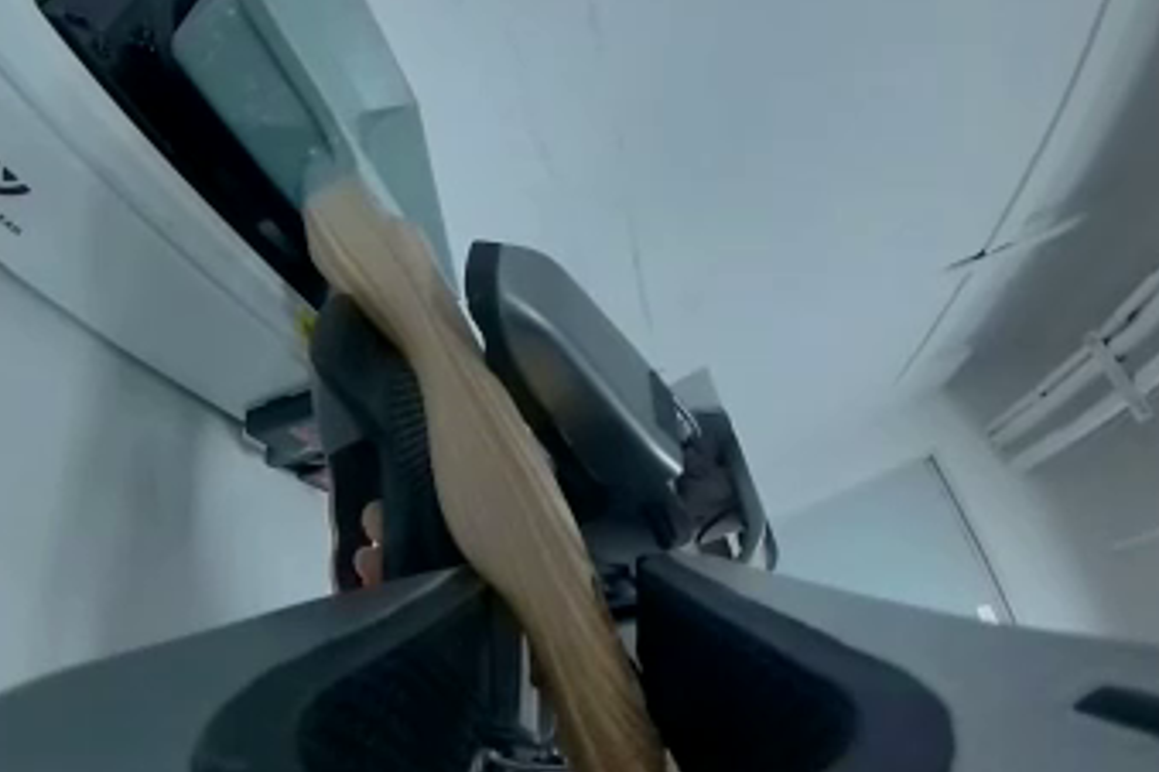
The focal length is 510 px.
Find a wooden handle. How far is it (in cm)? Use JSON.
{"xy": [511, 520], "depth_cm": 9.1}
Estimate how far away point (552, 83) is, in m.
0.633
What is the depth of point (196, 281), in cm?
15.1
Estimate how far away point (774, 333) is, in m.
1.288
